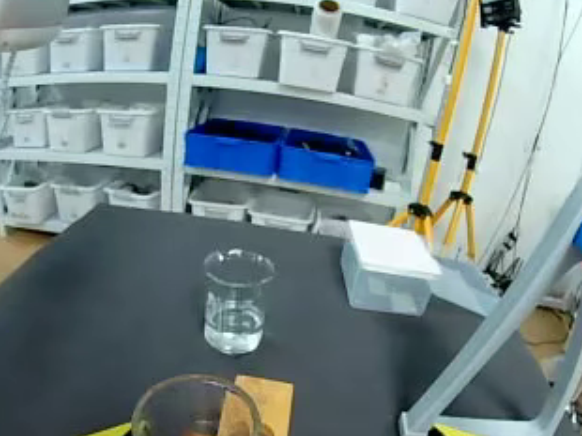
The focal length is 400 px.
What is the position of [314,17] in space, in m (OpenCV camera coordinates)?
(0.091, -0.797, 1.426)

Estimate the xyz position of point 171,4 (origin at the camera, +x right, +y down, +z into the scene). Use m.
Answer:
(-0.638, -1.210, 1.907)

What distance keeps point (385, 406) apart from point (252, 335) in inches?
5.64

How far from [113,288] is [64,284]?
2.56 inches

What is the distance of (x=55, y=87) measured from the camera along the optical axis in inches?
84.68

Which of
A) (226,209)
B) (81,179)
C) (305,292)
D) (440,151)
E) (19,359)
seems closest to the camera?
(19,359)

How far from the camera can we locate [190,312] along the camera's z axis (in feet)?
1.353

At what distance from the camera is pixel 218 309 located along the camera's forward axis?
0.347 meters

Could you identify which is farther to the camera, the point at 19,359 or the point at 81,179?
the point at 81,179

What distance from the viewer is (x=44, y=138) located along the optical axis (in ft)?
6.111

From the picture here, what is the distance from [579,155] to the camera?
212.2 cm

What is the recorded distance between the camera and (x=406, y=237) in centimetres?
53.6

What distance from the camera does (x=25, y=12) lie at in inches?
9.50

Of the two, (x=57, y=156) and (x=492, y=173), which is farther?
(x=492, y=173)

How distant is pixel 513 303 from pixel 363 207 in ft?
6.433

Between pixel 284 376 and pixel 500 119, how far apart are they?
2295 millimetres

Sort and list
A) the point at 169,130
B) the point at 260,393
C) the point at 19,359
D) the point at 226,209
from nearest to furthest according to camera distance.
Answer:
the point at 260,393, the point at 19,359, the point at 169,130, the point at 226,209

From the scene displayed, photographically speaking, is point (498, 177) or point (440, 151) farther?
point (498, 177)

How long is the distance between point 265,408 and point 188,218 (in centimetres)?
48.9

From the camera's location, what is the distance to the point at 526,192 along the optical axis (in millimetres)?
2237

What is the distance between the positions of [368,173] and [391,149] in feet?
2.072

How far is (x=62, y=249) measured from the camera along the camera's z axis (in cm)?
49.8

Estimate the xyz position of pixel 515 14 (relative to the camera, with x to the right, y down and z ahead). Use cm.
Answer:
(100.3, -98.7, 143.5)
